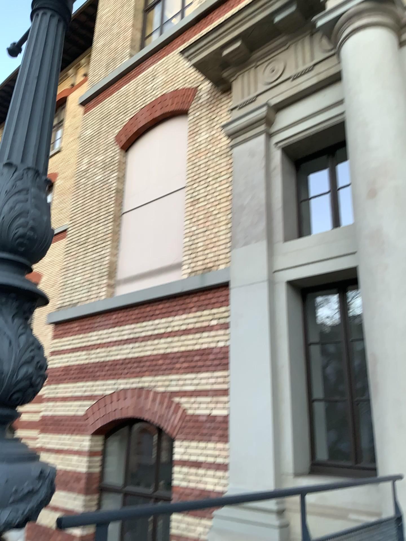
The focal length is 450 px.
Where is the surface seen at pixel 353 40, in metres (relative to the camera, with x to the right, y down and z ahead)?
(1.42, -2.11, 4.23)

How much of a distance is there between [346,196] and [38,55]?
13.1 ft

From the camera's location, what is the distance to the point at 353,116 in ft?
13.1

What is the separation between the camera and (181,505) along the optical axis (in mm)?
1356

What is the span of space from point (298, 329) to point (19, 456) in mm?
4228

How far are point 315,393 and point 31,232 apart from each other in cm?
416

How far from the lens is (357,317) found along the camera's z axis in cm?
469

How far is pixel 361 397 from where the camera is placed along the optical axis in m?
4.42

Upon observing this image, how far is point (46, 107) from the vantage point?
51.8 inches

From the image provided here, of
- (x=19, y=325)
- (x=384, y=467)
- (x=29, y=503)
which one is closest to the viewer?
(x=29, y=503)

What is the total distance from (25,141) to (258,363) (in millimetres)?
3953

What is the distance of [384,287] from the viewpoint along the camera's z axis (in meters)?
3.30

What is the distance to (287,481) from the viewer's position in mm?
4270

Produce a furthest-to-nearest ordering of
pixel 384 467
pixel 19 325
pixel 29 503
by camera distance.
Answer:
pixel 384 467, pixel 19 325, pixel 29 503

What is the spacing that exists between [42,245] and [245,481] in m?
4.01

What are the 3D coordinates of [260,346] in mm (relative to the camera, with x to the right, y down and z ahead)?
(624, 882, 4852)

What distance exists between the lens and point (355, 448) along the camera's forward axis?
4.32 meters

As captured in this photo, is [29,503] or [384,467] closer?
[29,503]

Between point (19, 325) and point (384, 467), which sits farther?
point (384, 467)

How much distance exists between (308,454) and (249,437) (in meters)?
0.62

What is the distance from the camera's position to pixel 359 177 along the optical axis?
3.76 m

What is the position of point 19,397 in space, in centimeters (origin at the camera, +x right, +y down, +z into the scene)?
(-42, 30, 103)
